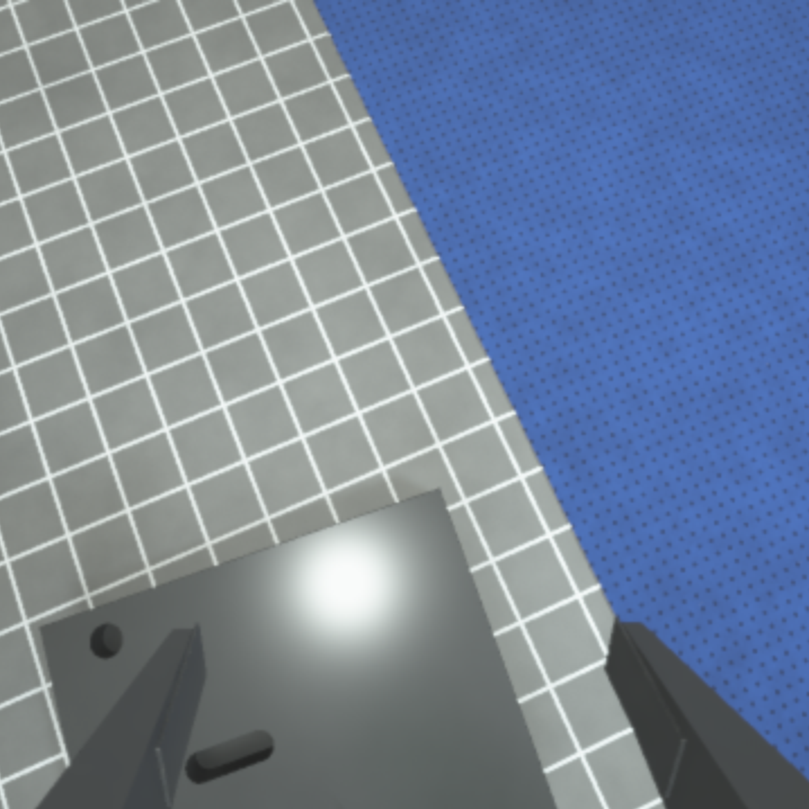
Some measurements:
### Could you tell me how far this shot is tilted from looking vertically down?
About 13 degrees.

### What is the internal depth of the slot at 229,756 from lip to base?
About 2 cm.

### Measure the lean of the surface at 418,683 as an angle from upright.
About 90 degrees.

